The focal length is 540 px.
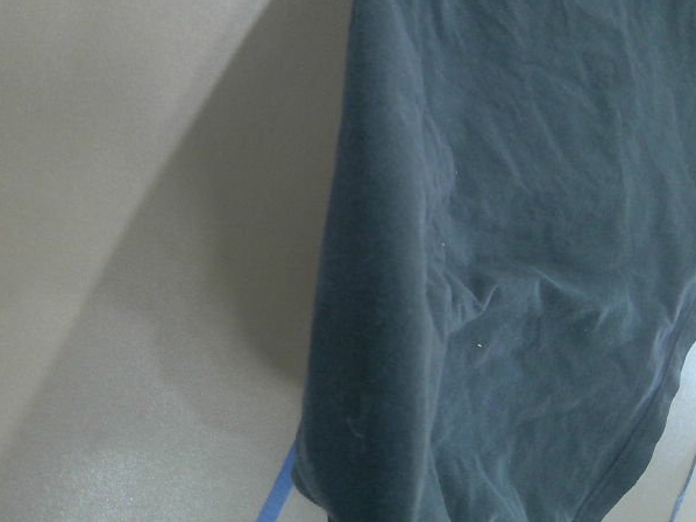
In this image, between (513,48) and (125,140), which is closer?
(125,140)

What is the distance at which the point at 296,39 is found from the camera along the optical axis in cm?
22.4

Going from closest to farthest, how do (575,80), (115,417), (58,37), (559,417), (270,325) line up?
1. (58,37)
2. (115,417)
3. (270,325)
4. (575,80)
5. (559,417)

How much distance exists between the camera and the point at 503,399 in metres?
0.313

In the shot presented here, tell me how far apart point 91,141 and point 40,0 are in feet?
0.156

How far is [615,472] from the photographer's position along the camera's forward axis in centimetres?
37.3

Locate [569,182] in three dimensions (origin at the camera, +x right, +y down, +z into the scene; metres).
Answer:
(0.130, -0.046, 0.319)

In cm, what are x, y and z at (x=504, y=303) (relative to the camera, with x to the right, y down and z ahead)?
(8.5, 2.3, 29.5)

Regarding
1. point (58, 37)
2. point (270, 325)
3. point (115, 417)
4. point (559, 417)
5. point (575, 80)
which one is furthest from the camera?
point (559, 417)

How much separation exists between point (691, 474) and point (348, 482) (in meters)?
0.404

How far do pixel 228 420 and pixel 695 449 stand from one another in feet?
1.389

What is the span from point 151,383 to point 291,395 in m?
0.063

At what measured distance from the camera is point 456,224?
0.904ft

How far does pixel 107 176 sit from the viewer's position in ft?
0.643

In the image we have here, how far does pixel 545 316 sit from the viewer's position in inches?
12.41

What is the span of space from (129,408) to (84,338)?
0.034 m

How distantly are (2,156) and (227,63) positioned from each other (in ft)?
0.284

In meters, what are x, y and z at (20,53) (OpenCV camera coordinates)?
(-0.108, -0.069, 0.177)

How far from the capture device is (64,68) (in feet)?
0.604

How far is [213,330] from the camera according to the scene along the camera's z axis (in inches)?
8.84

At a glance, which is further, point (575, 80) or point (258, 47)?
point (575, 80)

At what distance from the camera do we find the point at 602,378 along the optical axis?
0.352 meters
